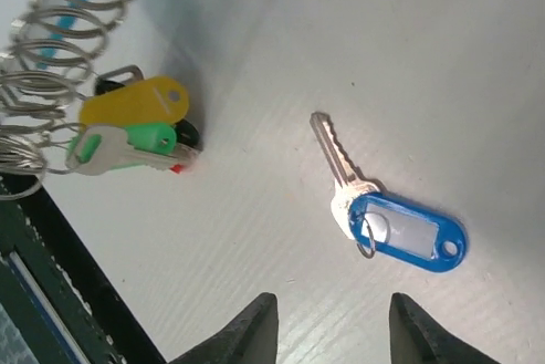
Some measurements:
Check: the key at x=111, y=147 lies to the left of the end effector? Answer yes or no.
yes

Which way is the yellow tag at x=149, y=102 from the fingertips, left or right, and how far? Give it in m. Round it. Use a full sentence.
The sideways correction needed to align the end effector with the yellow tag at x=149, y=102 is 0.08 metres left.

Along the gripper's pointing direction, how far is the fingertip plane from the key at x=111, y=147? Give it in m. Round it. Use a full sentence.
To be level with the key at x=111, y=147, the gripper must still advance 0.07 metres.

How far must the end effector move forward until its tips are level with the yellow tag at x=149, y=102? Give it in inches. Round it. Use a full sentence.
The approach-axis offset between the TCP and the yellow tag at x=149, y=102 is 4 inches.

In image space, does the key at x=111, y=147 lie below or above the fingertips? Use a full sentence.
The key at x=111, y=147 appears above the fingertips in the image.

